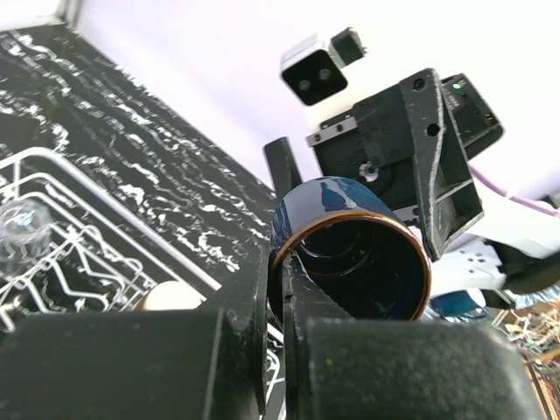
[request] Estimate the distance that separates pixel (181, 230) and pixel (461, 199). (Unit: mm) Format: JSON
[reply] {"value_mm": 458}
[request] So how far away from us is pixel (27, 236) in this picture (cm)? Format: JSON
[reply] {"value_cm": 34.1}
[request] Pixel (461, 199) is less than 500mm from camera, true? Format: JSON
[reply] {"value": true}
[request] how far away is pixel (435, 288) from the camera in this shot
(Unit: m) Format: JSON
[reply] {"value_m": 0.516}
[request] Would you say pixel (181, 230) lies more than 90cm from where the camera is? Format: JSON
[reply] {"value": false}
